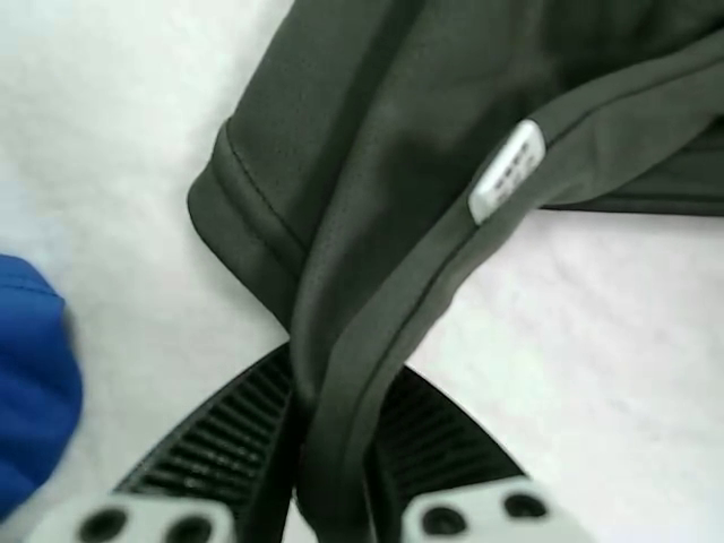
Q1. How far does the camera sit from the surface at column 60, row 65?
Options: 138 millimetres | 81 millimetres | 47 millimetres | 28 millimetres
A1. 138 millimetres

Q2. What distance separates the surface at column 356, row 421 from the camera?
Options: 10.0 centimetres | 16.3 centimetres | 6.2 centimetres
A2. 10.0 centimetres

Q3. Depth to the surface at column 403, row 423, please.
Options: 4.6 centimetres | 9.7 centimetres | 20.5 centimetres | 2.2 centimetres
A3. 9.7 centimetres

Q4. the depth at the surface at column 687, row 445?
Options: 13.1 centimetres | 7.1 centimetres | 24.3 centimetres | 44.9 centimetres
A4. 13.1 centimetres

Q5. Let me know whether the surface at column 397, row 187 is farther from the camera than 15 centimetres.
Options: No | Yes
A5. No

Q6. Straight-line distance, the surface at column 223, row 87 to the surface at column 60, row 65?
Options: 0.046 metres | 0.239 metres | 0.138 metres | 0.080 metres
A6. 0.046 metres

